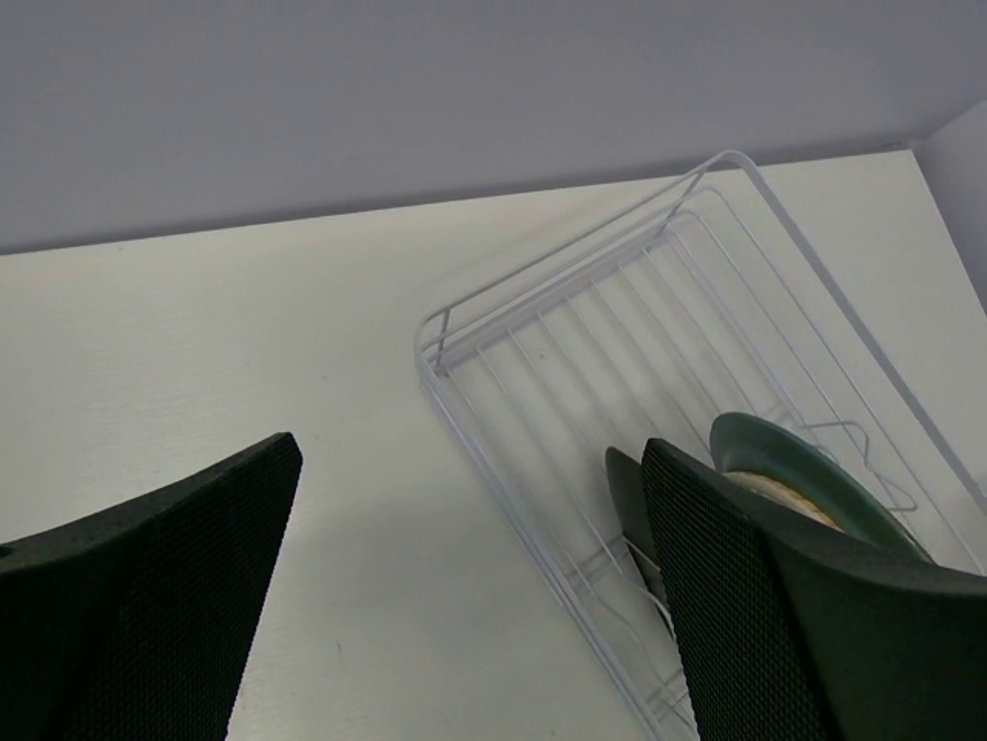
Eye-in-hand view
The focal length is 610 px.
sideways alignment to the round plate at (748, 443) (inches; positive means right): 6.5
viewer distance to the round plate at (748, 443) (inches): 14.8
